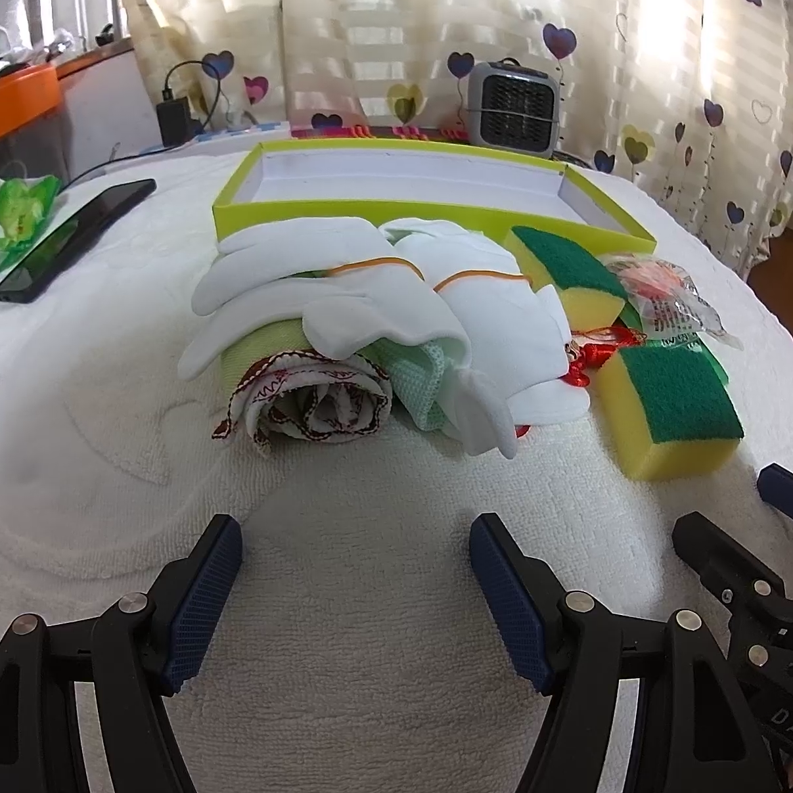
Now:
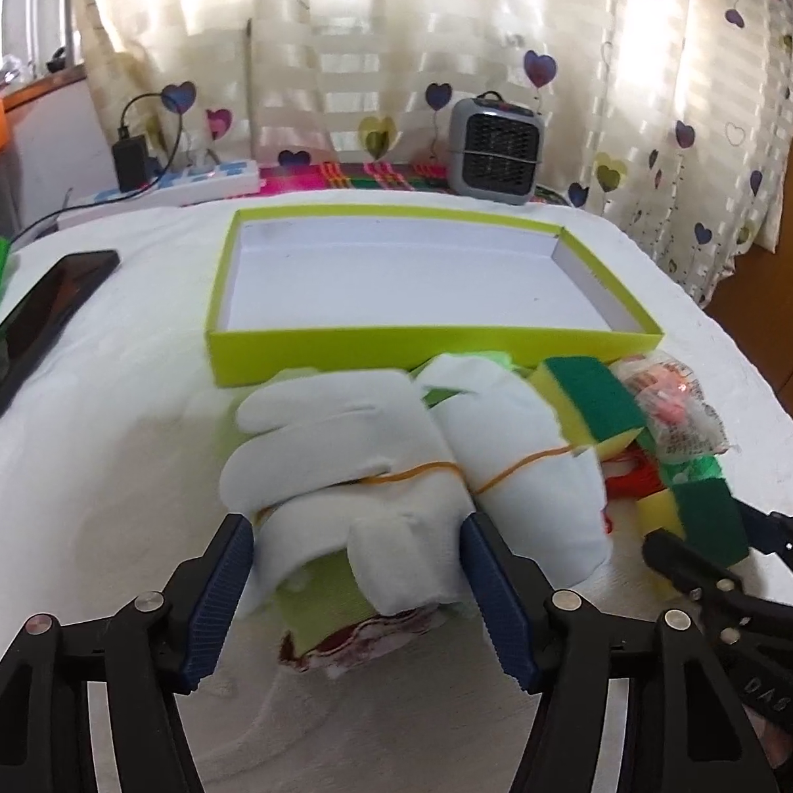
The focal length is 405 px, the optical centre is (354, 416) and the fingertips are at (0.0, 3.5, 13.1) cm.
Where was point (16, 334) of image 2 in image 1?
[59, 240]
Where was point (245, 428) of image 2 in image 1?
[224, 249]
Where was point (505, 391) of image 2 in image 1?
[465, 238]
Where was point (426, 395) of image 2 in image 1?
[390, 236]
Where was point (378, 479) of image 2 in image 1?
[335, 270]
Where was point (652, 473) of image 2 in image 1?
[635, 343]
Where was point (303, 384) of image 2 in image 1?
[281, 223]
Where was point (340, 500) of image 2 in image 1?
[299, 286]
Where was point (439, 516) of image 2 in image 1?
[391, 295]
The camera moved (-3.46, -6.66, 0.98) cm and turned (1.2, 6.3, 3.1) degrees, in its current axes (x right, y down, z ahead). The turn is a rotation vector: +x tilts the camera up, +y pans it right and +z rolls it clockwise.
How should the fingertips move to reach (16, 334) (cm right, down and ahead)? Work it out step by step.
Same point in image 1: (59, 240)
Lens distortion: too large to triangulate
Estimated depth ≈ 20.6 cm
Right of the camera ≈ -23.7 cm
Down from the camera ≈ -5.7 cm
From the fingertips = (right, down, depth) - fingertips = (-23.7, -5.7, 20.6) - (0.0, 3.5, 13.1) = (-23.7, -9.2, 7.5) cm
Between the fingers? no
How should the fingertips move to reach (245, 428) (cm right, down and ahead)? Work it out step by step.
Same point in image 1: (224, 249)
Lens distortion: too large to triangulate
Estimated depth ≈ 13.4 cm
Right of the camera = (x - centre x) × depth / focal length = (245 - 354) × 13.4 / 405 = -3.6 cm
Down from the camera = (y - centre y) × depth / focal length = (428 - 416) × 13.4 / 405 = 0.4 cm
From the fingertips = (right, down, depth) - fingertips = (-3.6, 0.4, 13.4) - (0.0, 3.5, 13.1) = (-3.6, -3.1, 0.3) cm
Between the fingers? no
